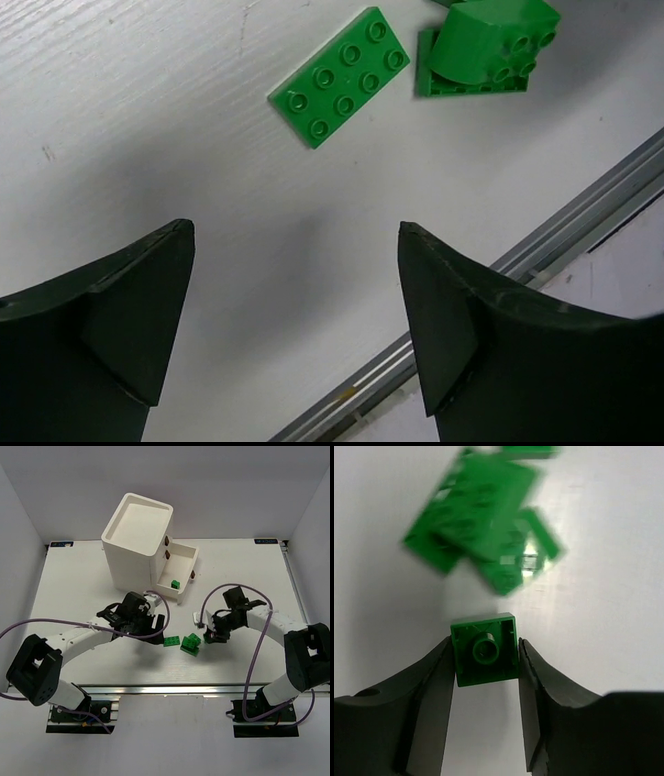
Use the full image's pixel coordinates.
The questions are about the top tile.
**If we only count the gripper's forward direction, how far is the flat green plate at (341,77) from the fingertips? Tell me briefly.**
Still 3.1 in.

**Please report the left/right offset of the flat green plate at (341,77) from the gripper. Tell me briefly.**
0.8 in right, approximately.

